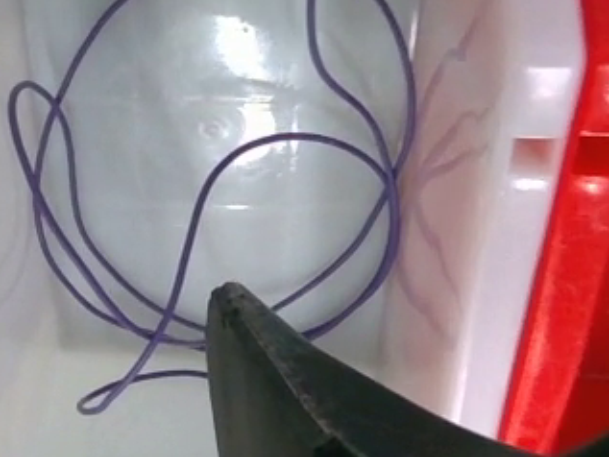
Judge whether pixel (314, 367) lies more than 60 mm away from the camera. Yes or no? Yes
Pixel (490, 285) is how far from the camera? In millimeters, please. About 156 mm
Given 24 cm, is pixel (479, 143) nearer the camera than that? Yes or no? Yes
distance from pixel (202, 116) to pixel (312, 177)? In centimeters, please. About 3.4 cm
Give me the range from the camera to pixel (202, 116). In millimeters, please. About 220 mm
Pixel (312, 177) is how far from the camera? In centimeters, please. About 23.1 cm
